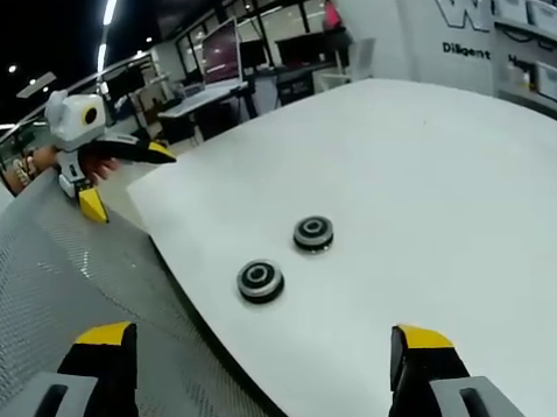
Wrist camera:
Prompt: is pixel (466, 226) closer than 0.41 m to the camera
(Y/N)
Response: Y

Prompt: How far are pixel (216, 39) and pixel (159, 69) from each other?
Response: about 4.895 m

Prompt: Less than 1.1 m between the lens and pixel (322, 99)? (Y/N)
Response: Y

Prompt: Which has the larger depth value, pixel (378, 82) or pixel (111, 59)?
Response: pixel (111, 59)

Prompt: Checking: how far is pixel (159, 69) from my camera right now?
Response: about 4.299 m

Prompt: Answer this for the image: pixel (369, 150) closer to the camera than pixel (216, 39)? (Y/N)
Response: Y

Prompt: Q: distance between pixel (111, 59) and pixel (466, 226)?
Response: about 5.819 m

